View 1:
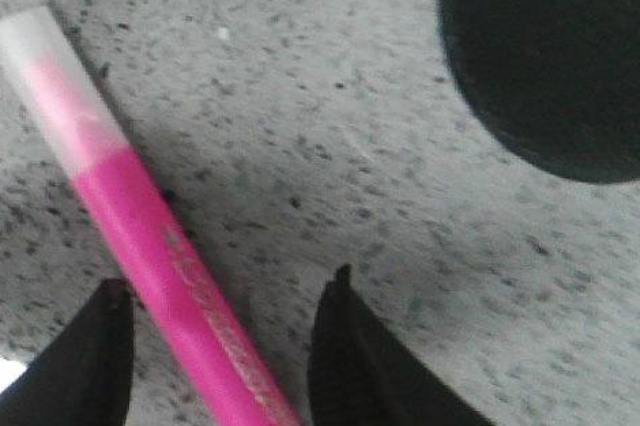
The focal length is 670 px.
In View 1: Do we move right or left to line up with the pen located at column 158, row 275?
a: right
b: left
b
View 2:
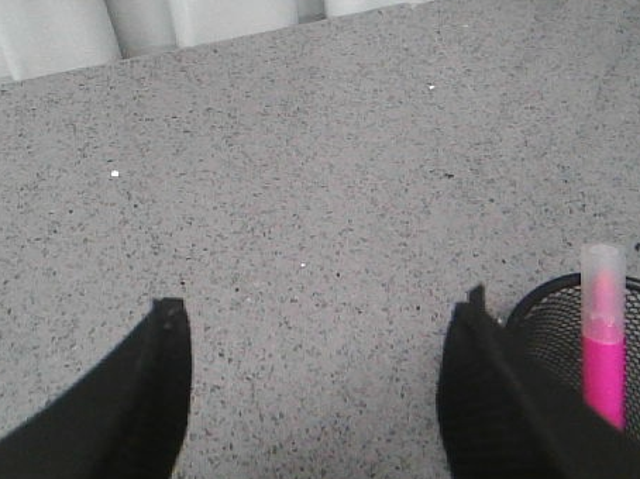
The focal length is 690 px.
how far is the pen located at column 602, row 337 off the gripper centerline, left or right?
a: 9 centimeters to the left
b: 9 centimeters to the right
b
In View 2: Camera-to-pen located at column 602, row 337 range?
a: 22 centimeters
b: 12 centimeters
a
